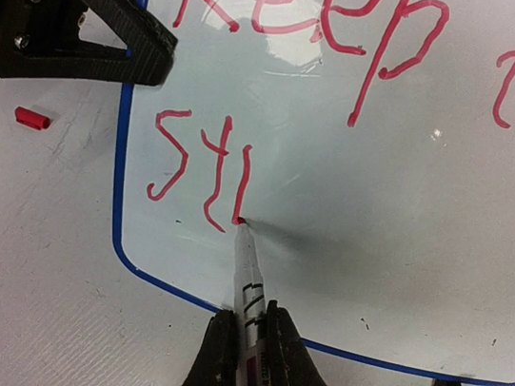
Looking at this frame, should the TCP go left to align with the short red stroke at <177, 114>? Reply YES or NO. YES
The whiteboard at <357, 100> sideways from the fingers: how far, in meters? Roughly 0.037 meters right.
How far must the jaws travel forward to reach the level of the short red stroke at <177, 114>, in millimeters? About 69 millimeters.
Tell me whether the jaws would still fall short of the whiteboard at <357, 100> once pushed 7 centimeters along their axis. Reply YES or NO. NO
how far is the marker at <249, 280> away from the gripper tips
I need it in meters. Approximately 0.016 meters.
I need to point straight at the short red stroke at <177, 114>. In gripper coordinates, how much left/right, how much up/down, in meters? It's 0.032 meters left and 0.045 meters up.
